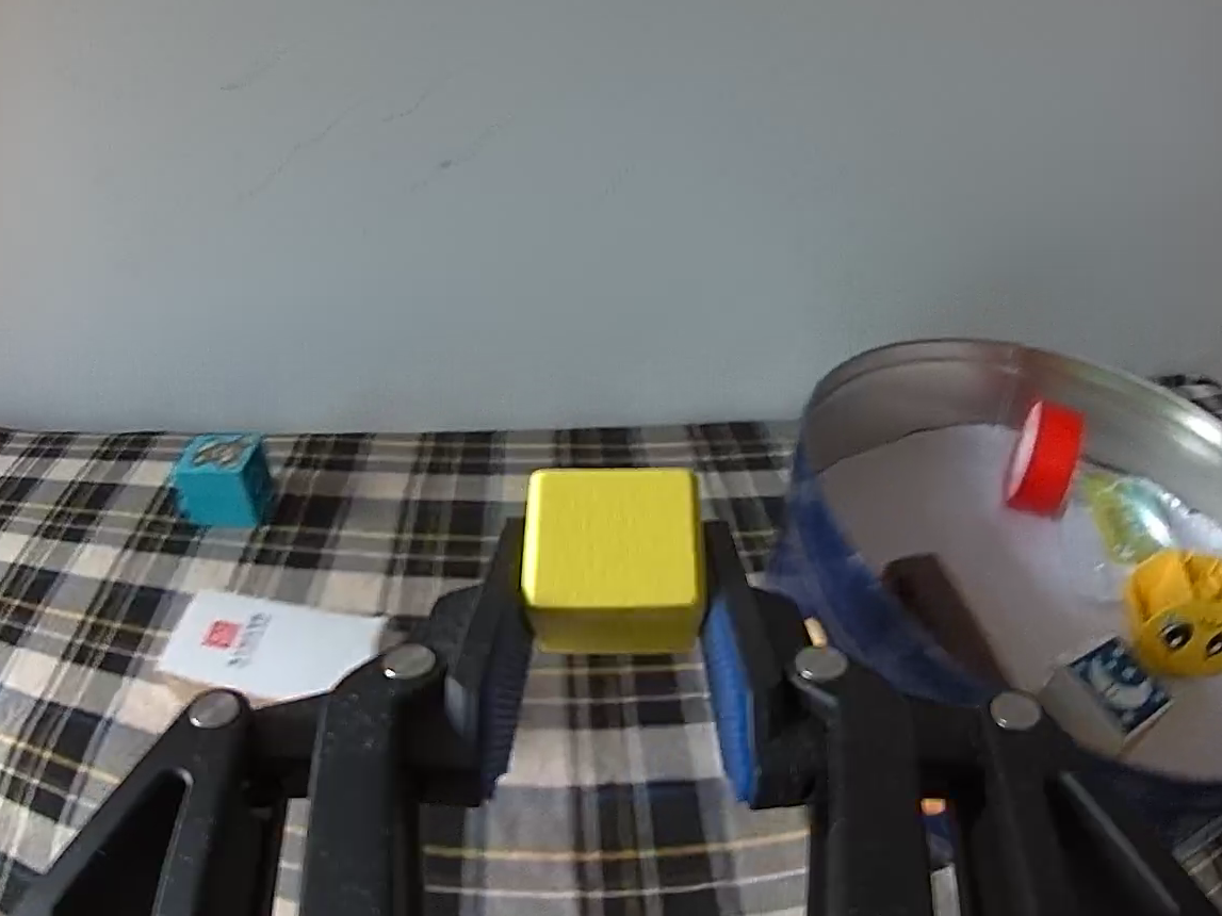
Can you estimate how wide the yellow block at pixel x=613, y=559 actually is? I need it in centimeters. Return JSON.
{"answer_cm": 2.8}
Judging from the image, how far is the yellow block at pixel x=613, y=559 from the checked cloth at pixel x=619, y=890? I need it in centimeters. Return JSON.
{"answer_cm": 11.5}
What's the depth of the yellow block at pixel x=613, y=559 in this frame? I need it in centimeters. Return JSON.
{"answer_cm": 9.8}
